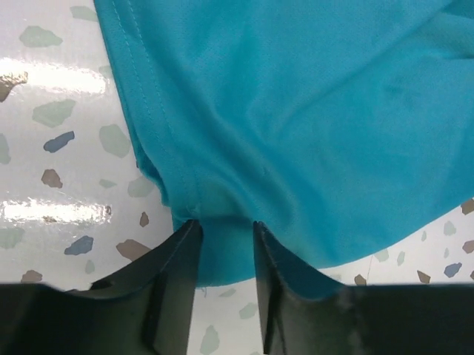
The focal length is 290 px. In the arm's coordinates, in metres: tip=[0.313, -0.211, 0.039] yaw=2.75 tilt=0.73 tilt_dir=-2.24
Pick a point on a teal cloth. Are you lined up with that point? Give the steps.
Teal cloth: pixel (312, 118)
Where the gripper would land if lowered vertically: (218, 216)
Gap right in the image ≈ 0.058 m
Gap up in the image ≈ 0.058 m
Image right, in the arm's axes = (cos(yaw), sin(yaw)) = (cos(2.75), sin(2.75)) = (-0.924, 0.382)
Image up, in the arm's axes = (-sin(yaw), cos(yaw)) = (-0.382, -0.924)
Move = gap right × image right + gap up × image up = 0.058 × (-0.924, 0.382) + 0.058 × (-0.382, -0.924) = (-0.076, -0.031) m
Target = tip + move = (0.313, -0.211) + (-0.076, -0.031) = (0.237, -0.242) m
Length of the move = √((-0.076)² + (-0.031)²) = 0.082 m
Lined up (within 0.02 m)? 0.082 ≥ 0.02, so no
